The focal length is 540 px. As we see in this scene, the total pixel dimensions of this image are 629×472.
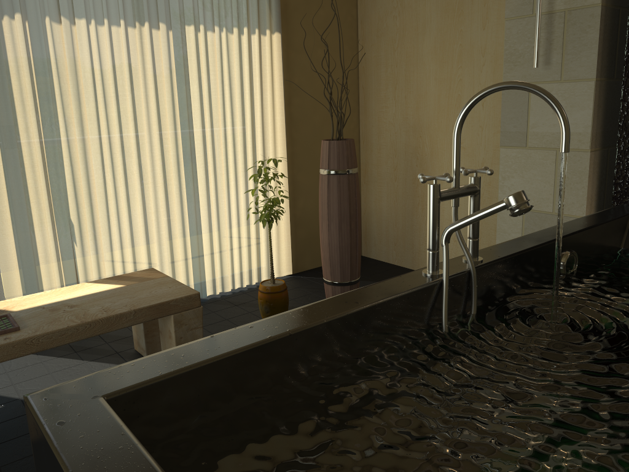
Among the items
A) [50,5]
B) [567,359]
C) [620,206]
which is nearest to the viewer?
[567,359]

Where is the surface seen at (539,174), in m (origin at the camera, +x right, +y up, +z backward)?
(1.10, 0.26, -2.66)

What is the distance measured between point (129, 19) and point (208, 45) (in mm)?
465

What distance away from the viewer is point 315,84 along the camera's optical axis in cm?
374

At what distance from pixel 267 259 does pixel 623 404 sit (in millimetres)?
2848

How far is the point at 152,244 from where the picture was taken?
3126mm

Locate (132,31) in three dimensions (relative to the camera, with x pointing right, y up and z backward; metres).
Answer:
(-0.96, 1.04, -2.88)

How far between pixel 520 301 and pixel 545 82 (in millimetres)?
1514

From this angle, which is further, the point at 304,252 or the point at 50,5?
the point at 304,252

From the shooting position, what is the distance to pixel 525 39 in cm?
260

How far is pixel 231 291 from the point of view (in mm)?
3564

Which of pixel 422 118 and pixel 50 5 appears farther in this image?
pixel 422 118

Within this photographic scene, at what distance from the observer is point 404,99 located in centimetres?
367

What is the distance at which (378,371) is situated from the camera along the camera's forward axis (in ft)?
3.64

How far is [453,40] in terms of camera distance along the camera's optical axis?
3293mm

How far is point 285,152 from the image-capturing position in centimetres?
363

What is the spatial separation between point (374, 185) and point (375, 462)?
3288 millimetres

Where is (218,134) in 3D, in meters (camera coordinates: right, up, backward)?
(-0.58, 0.56, -3.29)

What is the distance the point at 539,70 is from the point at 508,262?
1.47m

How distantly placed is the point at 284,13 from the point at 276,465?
3.19 metres

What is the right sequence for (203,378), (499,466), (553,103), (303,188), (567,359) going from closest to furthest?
(499,466) < (203,378) < (567,359) < (553,103) < (303,188)

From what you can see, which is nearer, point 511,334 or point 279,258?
point 511,334

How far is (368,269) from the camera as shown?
3.91m
